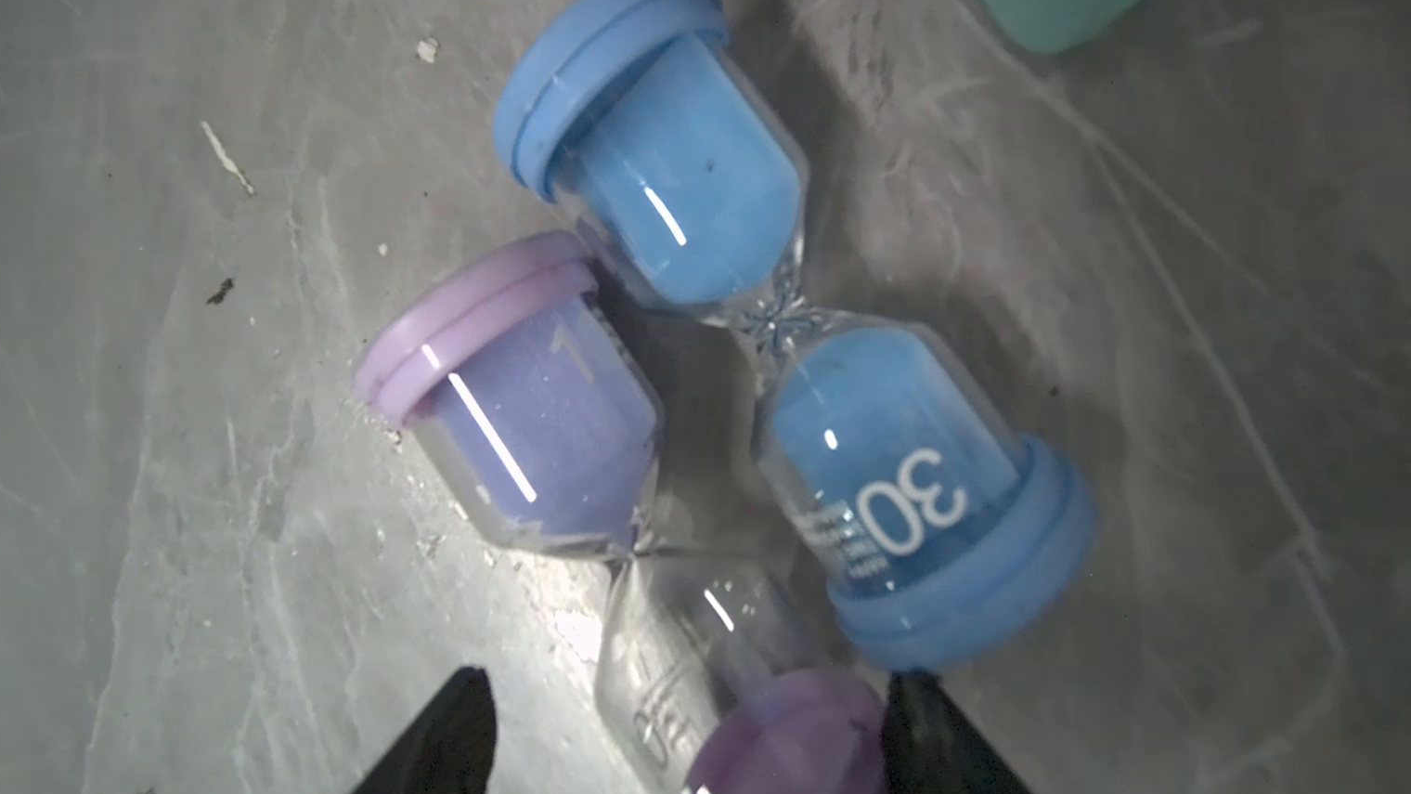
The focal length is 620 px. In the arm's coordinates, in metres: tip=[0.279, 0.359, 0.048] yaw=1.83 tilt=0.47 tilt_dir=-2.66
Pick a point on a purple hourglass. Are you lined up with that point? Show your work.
Purple hourglass: pixel (617, 527)
Where the gripper would land: (689, 700)
Error right in the picture: about -0.013 m
Error up in the picture: about 0.023 m
Picture right, in the arm's axes = (cos(yaw), sin(yaw)) = (cos(1.83), sin(1.83)) = (-0.256, 0.967)
Picture up, in the arm's axes = (-sin(yaw), cos(yaw)) = (-0.967, -0.256)
Move = error right * picture right + error up * picture up = -0.013 * (-0.256, 0.967) + 0.023 * (-0.967, -0.256) = (-0.019, -0.018) m
New position = tip + move = (0.279, 0.359) + (-0.019, -0.018) = (0.260, 0.341) m
Length of the move = sqrt((-0.019)^2 + (-0.018)^2) = 0.026 m
Lined up (within 0.02 m)? 0.026 >= 0.02, so no
